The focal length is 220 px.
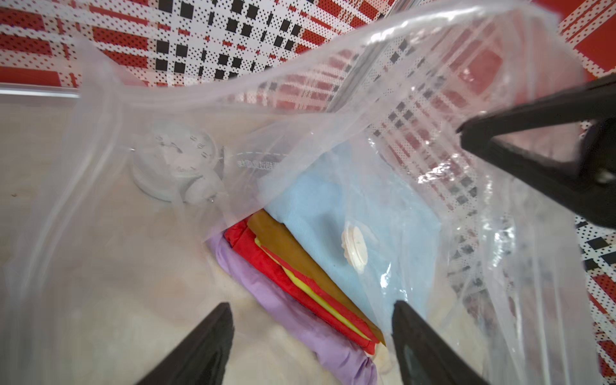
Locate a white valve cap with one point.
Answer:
(354,248)

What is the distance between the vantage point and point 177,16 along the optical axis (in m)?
0.357

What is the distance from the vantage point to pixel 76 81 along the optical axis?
350 millimetres

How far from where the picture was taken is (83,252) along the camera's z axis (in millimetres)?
235

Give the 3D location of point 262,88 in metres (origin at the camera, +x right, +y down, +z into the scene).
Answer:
(-0.125, -0.246, 0.560)

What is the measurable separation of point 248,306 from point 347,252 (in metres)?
0.153

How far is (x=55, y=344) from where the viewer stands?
0.194m

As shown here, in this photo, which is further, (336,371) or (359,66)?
(359,66)

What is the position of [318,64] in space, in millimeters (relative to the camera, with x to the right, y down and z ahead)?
(18, -318, 583)

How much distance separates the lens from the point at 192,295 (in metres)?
0.263

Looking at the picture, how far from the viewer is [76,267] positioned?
0.741ft

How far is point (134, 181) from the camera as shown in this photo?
0.300 meters

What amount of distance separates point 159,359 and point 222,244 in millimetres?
123

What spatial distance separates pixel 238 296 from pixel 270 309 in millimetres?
46

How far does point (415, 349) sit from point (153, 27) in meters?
0.504

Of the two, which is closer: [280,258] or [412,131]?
[280,258]

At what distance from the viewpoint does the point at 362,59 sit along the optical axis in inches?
25.98

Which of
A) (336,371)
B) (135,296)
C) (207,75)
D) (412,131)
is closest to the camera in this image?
(135,296)
